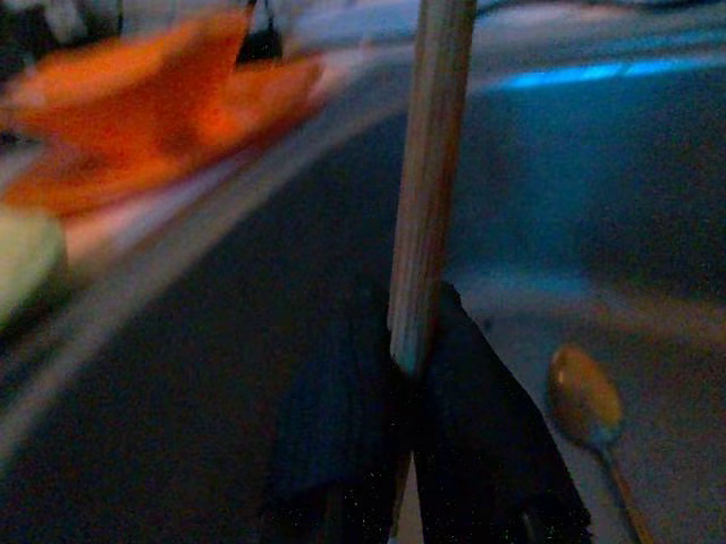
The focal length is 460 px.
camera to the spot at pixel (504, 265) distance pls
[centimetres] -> Depth: 33.3 centimetres.
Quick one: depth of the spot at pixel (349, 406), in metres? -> 0.060 metres.
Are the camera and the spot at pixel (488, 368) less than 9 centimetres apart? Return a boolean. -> True
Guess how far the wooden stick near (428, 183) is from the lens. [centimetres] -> That's 6.7 centimetres.
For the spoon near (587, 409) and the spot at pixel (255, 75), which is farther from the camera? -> the spot at pixel (255, 75)
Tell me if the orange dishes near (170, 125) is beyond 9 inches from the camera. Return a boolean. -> True
